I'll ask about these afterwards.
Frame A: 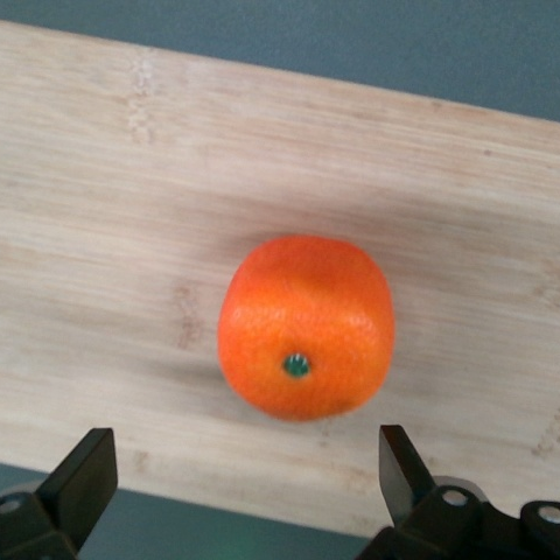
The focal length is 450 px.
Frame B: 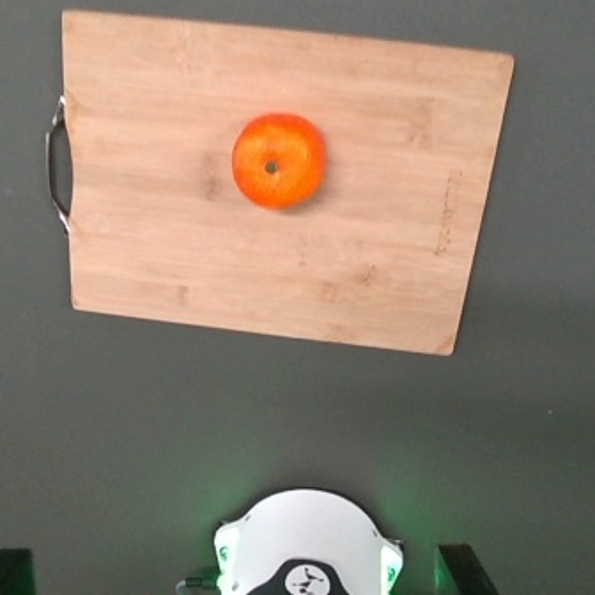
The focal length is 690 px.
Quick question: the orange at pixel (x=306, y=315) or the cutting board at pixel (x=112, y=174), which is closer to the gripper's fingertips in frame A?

the orange

